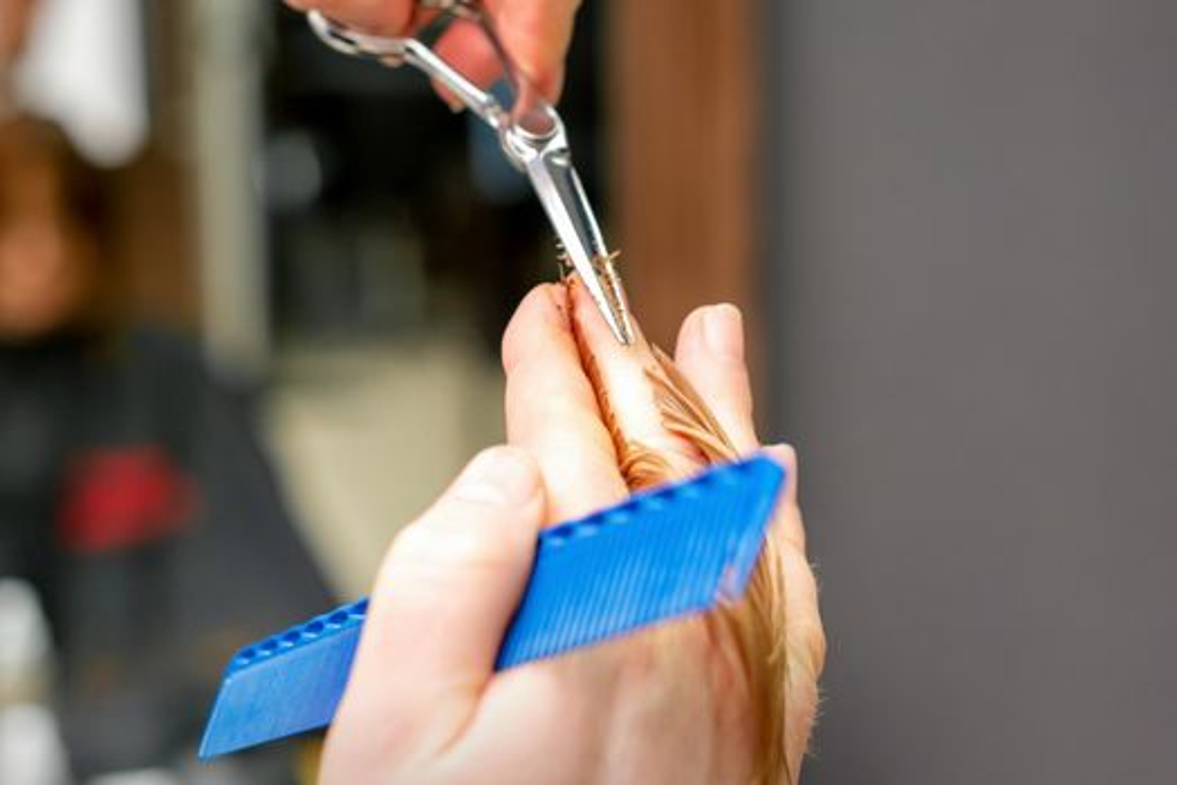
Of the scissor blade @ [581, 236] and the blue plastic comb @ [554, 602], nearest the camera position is the blue plastic comb.
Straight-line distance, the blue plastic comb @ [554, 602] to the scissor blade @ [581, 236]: 5 in.
